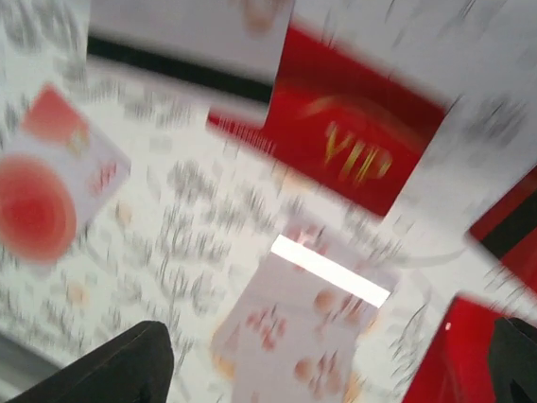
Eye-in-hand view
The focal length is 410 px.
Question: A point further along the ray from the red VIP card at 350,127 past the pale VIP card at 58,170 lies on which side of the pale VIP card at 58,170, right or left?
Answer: left

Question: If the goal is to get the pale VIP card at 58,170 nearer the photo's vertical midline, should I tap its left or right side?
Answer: left

